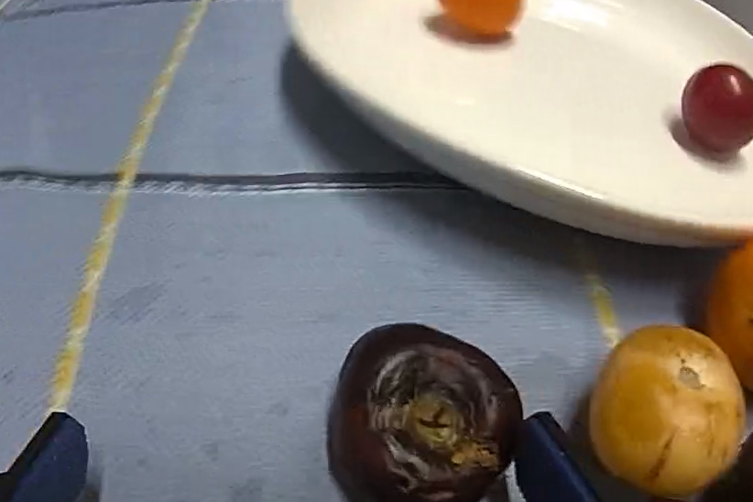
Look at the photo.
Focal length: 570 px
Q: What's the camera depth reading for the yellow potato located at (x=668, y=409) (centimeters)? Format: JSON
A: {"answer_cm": 10.0}
